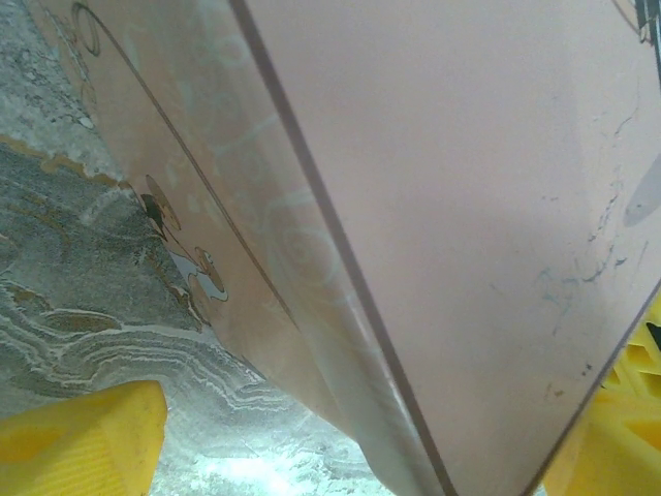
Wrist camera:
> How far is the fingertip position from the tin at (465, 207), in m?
0.057 meters
